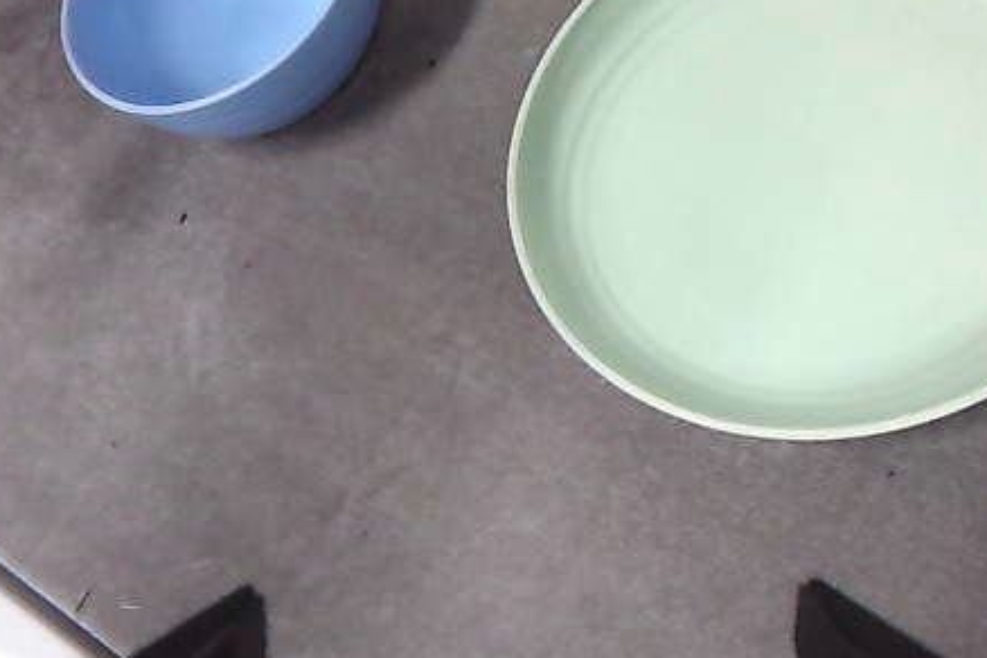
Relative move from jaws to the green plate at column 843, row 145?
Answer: Right: 10.4 cm, up: 2.0 cm, forward: 23.8 cm.
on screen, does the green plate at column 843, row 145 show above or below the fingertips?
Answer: Above.
